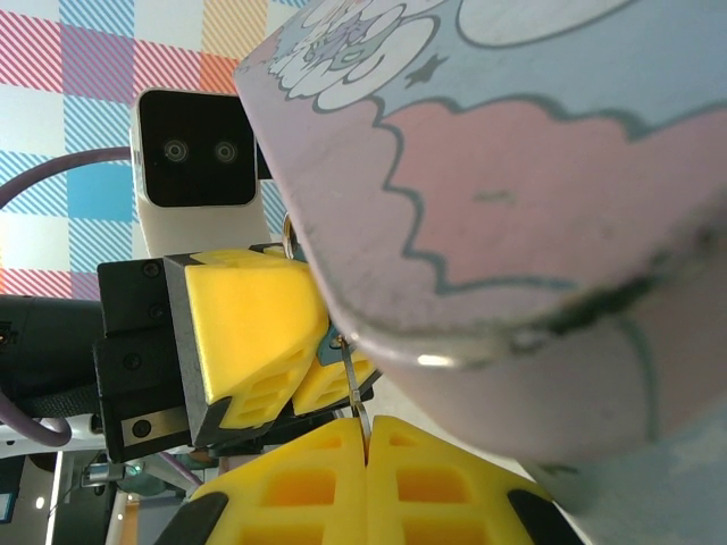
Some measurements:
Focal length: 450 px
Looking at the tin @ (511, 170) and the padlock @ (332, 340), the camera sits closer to the tin.
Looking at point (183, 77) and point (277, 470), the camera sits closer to point (277, 470).
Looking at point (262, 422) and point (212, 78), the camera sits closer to point (262, 422).
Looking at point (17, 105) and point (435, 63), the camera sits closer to point (435, 63).
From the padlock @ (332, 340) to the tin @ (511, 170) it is 6.8 cm.
